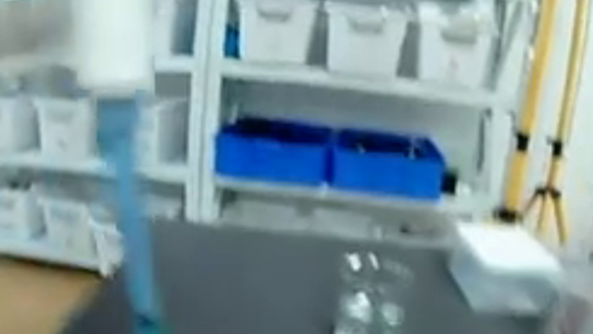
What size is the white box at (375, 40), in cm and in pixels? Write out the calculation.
True size ~ 24.8 cm
Endpoints: (329, 36), (402, 43)
Size in pixels = sqrt((402 - 329)**2 + (43 - 36)**2) = 73 px
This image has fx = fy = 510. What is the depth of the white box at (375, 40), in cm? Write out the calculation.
Depth = focal length * true size / size in pixels = 510 * 24.8 / 73 = 173.3 cm
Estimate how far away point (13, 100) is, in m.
1.725
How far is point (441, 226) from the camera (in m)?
2.380
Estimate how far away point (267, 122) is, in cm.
223.5
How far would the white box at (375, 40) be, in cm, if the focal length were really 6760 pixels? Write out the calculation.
Depth = focal length * true size / size in pixels = 6760 * 24.8 / 73 = 2296.5 cm
